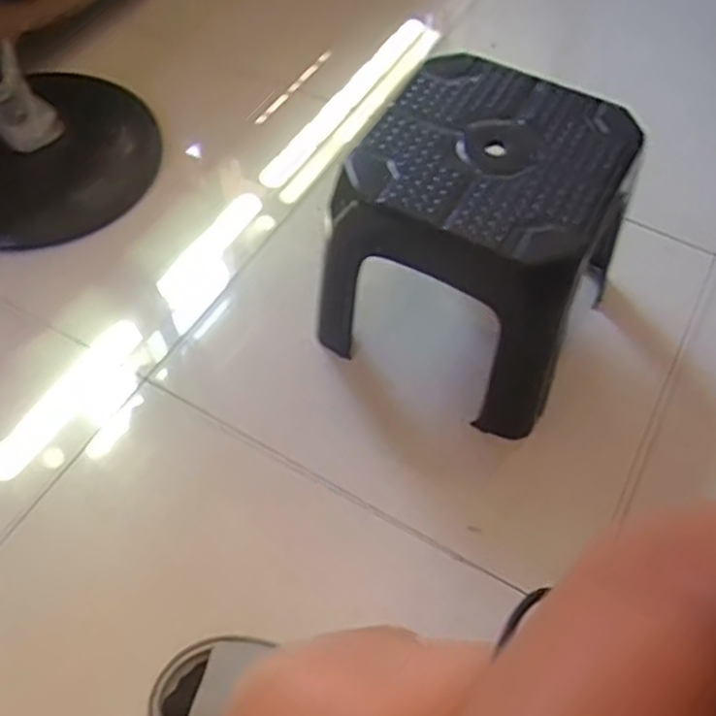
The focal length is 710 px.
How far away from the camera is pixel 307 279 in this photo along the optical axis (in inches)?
35.06

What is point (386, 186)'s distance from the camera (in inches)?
28.18

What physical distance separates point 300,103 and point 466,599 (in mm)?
828

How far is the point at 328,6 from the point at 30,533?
3.785ft

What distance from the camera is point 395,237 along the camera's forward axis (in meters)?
0.722

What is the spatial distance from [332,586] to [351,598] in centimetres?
2.5

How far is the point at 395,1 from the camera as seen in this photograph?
1.365m

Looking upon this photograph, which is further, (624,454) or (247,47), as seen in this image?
(247,47)

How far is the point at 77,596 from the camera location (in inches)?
30.33

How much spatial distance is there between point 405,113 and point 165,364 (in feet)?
1.392

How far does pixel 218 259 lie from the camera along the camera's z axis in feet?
3.364

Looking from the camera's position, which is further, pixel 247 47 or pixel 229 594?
pixel 247 47

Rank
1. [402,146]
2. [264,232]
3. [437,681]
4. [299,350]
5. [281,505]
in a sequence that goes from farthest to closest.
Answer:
1. [264,232]
2. [299,350]
3. [281,505]
4. [402,146]
5. [437,681]

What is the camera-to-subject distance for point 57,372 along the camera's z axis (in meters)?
0.918

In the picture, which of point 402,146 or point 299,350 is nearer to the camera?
point 402,146

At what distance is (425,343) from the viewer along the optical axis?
2.705ft

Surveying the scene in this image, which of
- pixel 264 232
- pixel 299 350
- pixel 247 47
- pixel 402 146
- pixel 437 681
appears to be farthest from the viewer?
pixel 247 47

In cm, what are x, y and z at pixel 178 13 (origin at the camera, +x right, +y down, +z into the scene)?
(-37.7, -72.2, 148.9)

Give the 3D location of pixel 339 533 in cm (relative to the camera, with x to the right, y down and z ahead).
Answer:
(-2.1, 19.8, 80.6)

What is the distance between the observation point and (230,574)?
79.4 cm

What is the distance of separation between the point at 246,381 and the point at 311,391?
0.085 m

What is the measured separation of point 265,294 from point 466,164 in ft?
1.015

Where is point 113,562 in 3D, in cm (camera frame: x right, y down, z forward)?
(-27.4, 22.9, 79.8)
